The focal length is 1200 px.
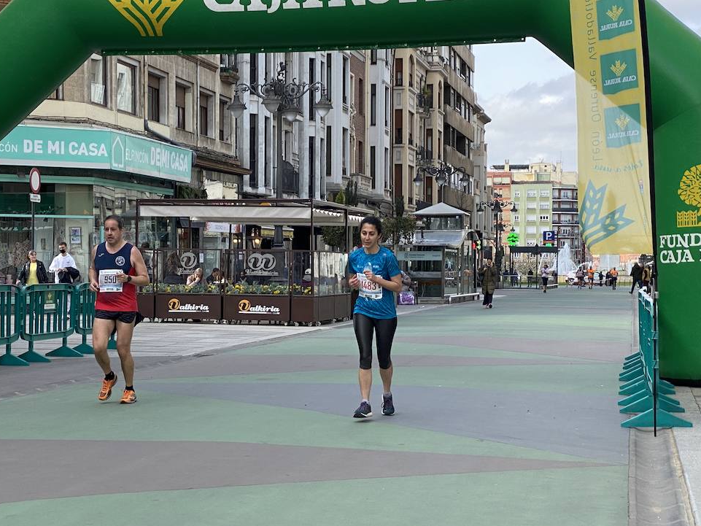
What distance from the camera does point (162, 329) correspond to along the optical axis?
24857mm

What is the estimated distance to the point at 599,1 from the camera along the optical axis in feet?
35.3

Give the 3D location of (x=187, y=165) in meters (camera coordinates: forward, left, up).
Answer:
(38.76, 5.27, 3.13)

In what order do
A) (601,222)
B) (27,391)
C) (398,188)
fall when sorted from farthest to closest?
(398,188), (27,391), (601,222)

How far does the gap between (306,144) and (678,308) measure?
4280 cm

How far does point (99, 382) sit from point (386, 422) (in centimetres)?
471

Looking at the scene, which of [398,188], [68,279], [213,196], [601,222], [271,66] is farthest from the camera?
[398,188]

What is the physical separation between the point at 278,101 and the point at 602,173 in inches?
714

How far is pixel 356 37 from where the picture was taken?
45.6 feet

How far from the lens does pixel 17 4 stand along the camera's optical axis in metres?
14.5

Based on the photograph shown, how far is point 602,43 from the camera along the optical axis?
1064cm

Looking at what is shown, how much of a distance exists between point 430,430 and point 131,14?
22.3 ft

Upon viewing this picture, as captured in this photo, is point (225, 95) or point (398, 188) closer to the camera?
point (225, 95)

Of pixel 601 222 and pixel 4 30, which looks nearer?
pixel 601 222

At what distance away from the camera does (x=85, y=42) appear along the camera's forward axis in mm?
14624

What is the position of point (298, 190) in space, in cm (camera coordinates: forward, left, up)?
(5471, 235, 331)

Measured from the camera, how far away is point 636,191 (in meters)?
10.4

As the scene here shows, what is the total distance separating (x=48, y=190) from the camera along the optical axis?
108 ft

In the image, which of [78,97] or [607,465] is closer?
[607,465]

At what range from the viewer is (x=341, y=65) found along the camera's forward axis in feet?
199

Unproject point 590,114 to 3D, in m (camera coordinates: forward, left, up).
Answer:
(10.90, -2.15, 1.32)

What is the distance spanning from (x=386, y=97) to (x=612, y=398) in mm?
60365

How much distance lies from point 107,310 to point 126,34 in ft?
13.4
